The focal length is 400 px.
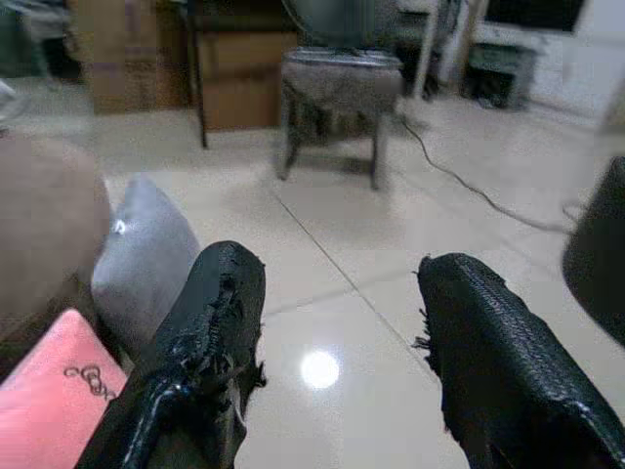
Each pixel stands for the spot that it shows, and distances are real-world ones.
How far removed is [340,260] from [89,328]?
0.720 metres

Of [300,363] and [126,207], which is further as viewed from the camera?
[300,363]

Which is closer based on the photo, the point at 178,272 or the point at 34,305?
the point at 34,305

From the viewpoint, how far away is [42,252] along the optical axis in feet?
1.530

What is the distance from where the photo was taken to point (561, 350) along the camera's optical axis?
64mm

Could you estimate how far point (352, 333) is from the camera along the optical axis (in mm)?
877

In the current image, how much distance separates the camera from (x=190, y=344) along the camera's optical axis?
0.200 feet

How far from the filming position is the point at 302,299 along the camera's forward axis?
0.956 m

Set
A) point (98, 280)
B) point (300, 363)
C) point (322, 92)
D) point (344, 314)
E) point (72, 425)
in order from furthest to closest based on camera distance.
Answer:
point (322, 92) > point (344, 314) > point (300, 363) > point (98, 280) > point (72, 425)

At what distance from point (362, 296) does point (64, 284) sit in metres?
0.659

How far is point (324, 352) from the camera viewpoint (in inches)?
32.69

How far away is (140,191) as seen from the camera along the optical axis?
0.584 m

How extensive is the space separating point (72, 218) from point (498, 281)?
22.78 inches

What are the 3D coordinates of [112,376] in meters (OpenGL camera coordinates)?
(-0.220, -0.160, -0.442)

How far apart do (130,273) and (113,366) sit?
10.7 centimetres

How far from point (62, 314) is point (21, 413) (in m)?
0.123

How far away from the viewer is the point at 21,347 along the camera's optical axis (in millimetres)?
416

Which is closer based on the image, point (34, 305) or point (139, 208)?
point (34, 305)

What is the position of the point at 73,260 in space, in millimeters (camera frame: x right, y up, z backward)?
(-297, -35, -498)

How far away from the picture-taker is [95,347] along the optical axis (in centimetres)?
43.9

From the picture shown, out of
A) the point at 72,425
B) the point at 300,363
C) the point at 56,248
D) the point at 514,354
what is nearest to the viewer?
the point at 514,354

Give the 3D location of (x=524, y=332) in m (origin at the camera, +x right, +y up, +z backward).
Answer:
(0.035, -0.016, -0.065)

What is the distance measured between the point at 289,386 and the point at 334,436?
0.125m
